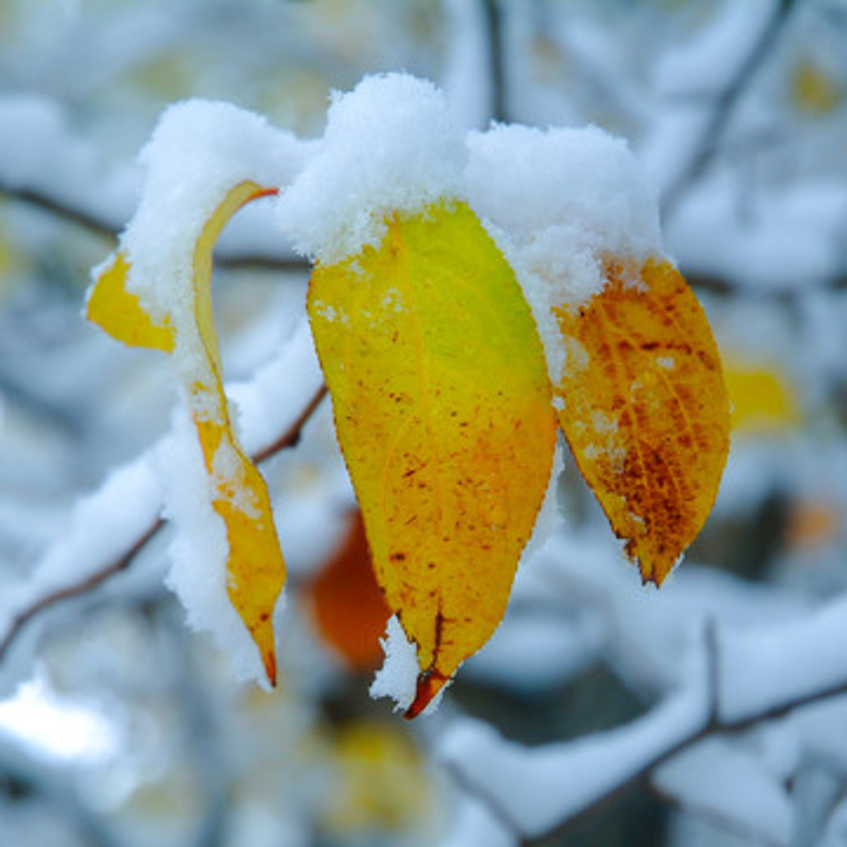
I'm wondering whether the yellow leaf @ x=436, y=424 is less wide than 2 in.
Yes.
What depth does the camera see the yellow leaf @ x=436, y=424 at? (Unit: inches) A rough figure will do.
6 in.
